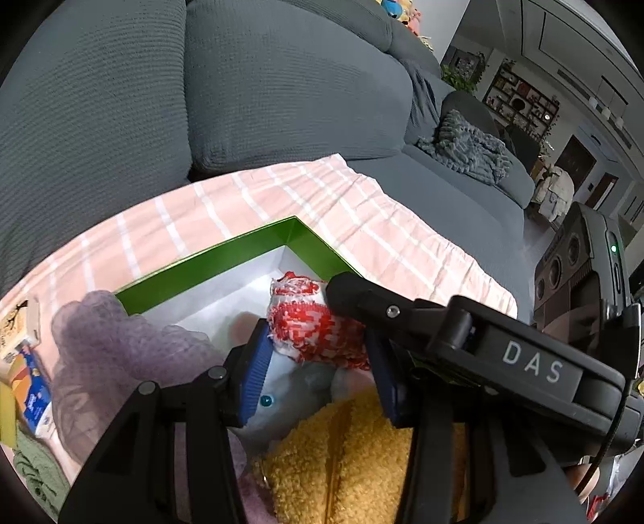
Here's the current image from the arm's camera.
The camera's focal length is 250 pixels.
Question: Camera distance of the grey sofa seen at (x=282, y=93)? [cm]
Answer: I'd estimate 31.4 centimetres.

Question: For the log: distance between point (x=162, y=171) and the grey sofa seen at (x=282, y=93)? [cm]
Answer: My estimate is 21.3 centimetres.

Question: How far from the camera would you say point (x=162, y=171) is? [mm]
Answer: Its depth is about 251 millimetres.

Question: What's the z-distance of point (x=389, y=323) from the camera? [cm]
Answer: 8.5 centimetres, roughly.

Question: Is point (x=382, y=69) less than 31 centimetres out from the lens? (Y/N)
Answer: N

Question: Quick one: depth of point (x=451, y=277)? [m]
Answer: Depth: 0.319 metres.

